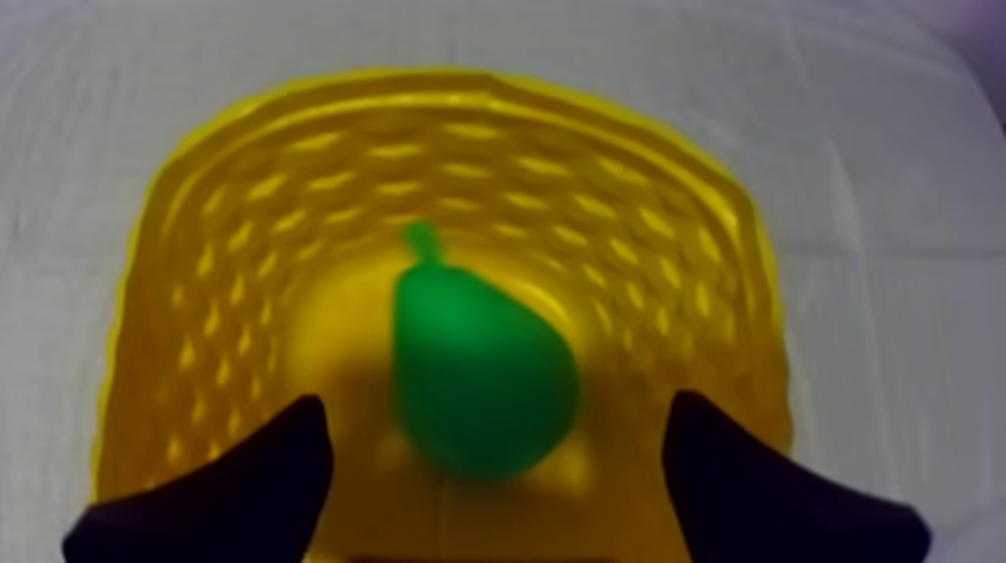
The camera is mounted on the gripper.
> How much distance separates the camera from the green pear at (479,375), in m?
I'd say 0.224 m.
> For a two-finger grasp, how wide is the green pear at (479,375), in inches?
Maybe 3.3 in.
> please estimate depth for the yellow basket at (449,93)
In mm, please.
Depth: 163 mm.
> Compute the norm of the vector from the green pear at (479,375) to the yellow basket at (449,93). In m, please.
~0.110 m
